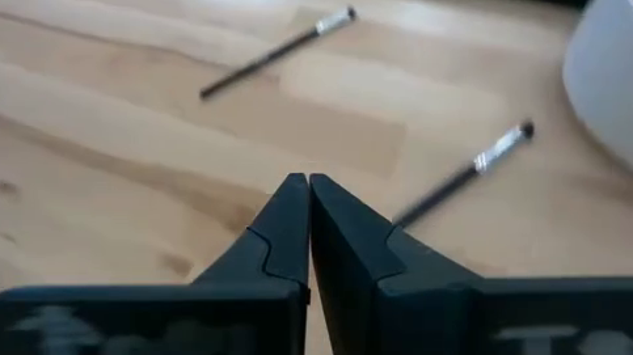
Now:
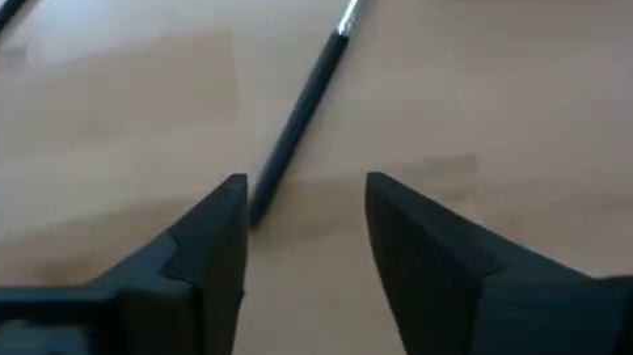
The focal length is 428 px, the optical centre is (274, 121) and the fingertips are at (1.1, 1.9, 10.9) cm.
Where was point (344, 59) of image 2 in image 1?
[468, 183]
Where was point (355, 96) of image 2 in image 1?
[466, 208]
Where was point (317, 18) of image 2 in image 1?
[461, 150]
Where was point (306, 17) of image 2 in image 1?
[454, 145]
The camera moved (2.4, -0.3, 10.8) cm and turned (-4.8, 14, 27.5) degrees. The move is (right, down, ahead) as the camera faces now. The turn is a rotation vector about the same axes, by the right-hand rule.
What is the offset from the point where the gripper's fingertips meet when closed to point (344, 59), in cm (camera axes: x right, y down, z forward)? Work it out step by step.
In image 1: (468, 183)
Lens distortion: small
Without the rotation = (468, 183) rotated by (4.8, -14, -27.5) degrees = (354, 79)
Disparity in y = 79 − 59 = 20 px
Pixels from centre = 79 − 121 = -42 px
Depth = (focal length × move down − pixels from centre × move ahead) ÷ disparity = (428 × (-0.3) − (-42) × 10.8) ÷ 20 = (-128.4 − (-453.6)) ÷ 20 = 325.2 ÷ 20 = 16.3 cm
Right of the camera = (x − centre x) × depth ÷ focal length = (344 − 274) × 16.3 ÷ 428 = 2.7 cm
Down from the camera = (y − centre y) × depth ÷ focal length = (59 − 121) × 16.3 ÷ 428 = -2.4 cm
From the fingertips = (right, down, depth) − fingertips = (2.7, -2.4, 16.3) − (1.1, 1.9, 10.9) = (1.6, -4.3, 5.4) cm
Between the fingers? no
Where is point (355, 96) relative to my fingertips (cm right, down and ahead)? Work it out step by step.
In image 1: (466, 208)
Lens distortion: small
Without the rotation = (466, 208) rotated by (4.8, -14, -27.5) degrees = (362, 101)
Disparity in x = 362 − 355 = 7 px, too small to triangulate
Depth by eye ≈ 16.4 cm
Right of the camera = (x − centre x) × depth ÷ focal length = (355 − 274) × 16.4 ÷ 428 = 3.1 cm
Down from the camera = (y − centre y) × depth ÷ focal length = (96 − 121) × 16.4 ÷ 428 = -1.0 cm
From the fingertips = (right, down, depth) − fingertips = (3.1, -1.0, 16.4) − (1.1, 1.9, 10.9) = (2.0, -2.9, 5.5) cm
Between the fingers? no
